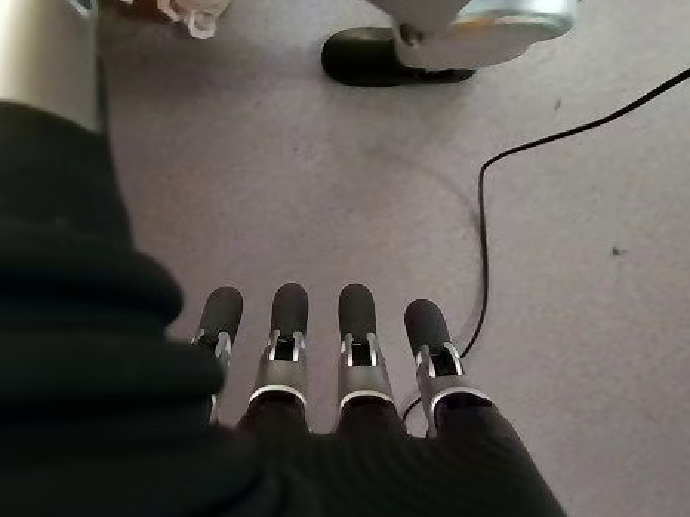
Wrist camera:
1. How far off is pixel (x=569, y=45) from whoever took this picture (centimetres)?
About 54.8cm.
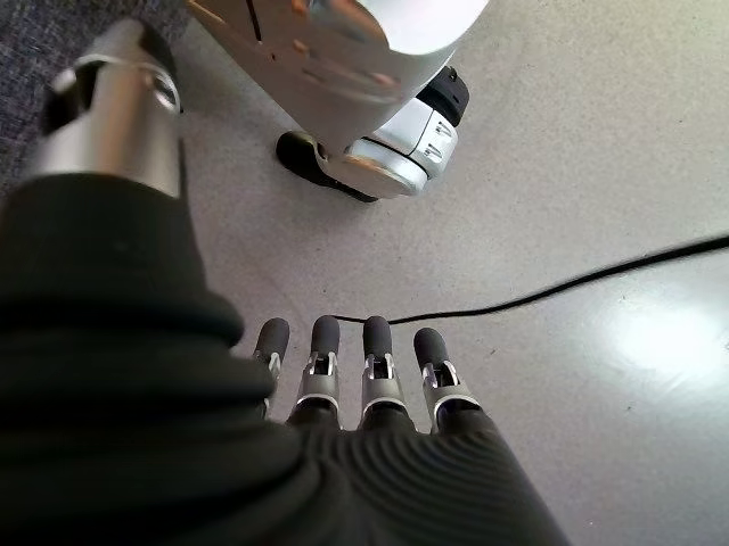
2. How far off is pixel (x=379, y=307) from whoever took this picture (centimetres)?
About 62.4cm.
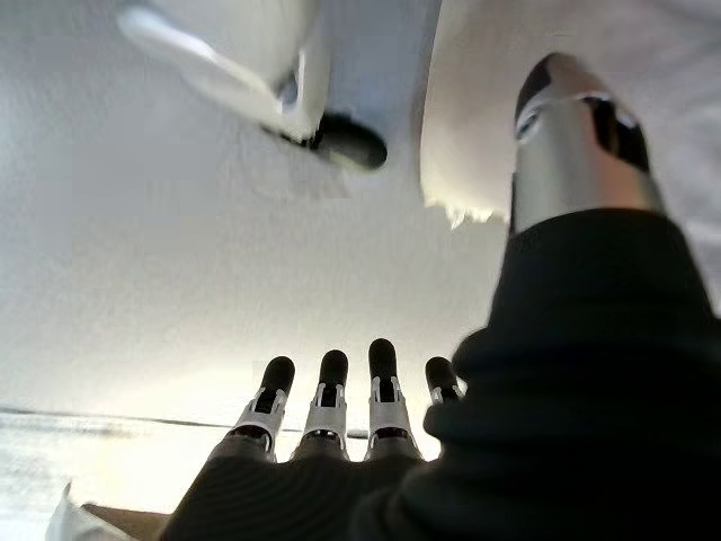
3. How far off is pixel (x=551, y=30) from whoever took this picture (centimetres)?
About 25.7cm.
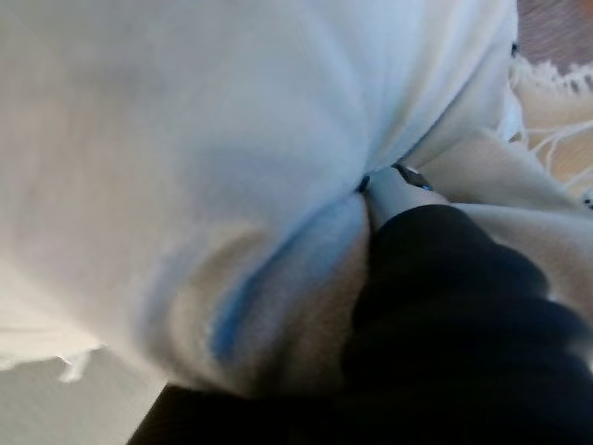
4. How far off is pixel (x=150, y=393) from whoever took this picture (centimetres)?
About 49.8cm.
